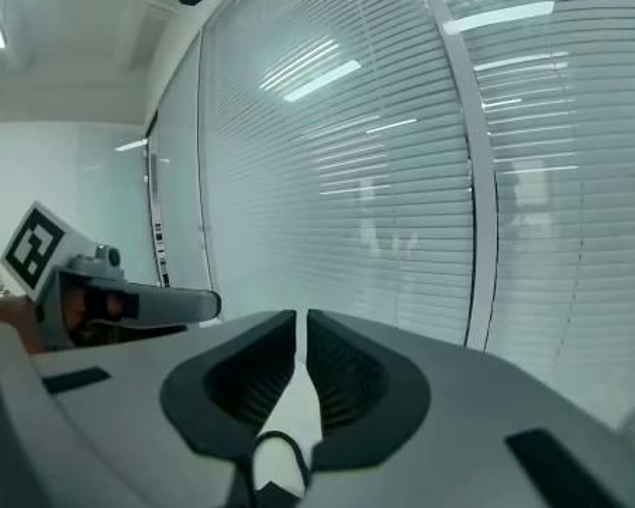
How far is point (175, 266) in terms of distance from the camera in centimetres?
157.5

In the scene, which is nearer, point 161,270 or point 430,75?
point 430,75

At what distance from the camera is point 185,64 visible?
949mm

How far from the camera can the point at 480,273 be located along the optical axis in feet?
1.042

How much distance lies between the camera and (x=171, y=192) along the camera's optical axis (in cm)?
135.4

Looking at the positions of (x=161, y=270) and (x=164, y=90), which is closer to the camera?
(x=164, y=90)

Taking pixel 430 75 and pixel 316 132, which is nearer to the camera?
pixel 430 75

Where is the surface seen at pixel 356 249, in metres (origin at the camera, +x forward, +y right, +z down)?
(0.492, 0.091, -0.009)

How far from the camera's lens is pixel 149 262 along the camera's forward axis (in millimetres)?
2432

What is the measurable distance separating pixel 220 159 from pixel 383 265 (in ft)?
2.568

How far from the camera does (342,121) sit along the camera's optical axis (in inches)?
16.74

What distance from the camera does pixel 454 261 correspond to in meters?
0.364

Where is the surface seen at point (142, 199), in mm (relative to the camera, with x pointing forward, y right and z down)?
(2236, -2299, -628)

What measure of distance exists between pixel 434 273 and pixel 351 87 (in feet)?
1.443

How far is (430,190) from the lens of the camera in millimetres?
358

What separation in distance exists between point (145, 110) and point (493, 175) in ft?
11.568

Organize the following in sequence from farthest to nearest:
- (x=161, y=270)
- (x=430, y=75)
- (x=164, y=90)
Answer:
(x=161, y=270) > (x=164, y=90) > (x=430, y=75)

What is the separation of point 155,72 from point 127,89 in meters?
0.872

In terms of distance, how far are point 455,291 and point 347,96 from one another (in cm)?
47.5

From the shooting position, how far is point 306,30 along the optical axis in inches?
15.66

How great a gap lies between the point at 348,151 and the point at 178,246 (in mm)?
1483

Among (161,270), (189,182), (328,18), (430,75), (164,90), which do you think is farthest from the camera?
(161,270)

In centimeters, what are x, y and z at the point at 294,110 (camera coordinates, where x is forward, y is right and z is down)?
(49.8, -6.1, -39.3)
